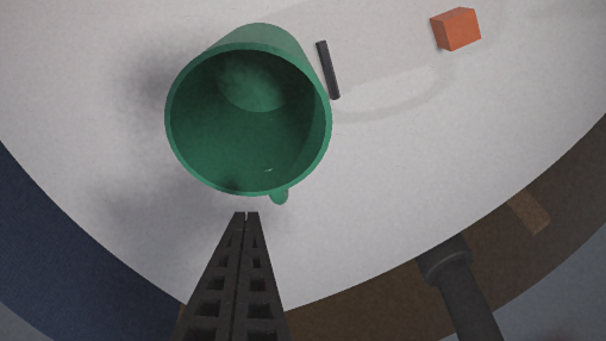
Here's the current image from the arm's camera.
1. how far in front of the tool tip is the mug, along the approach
14.2 cm
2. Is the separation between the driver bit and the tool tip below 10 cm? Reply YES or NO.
NO
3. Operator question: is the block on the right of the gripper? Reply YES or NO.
YES
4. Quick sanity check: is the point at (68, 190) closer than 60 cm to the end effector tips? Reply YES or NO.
YES
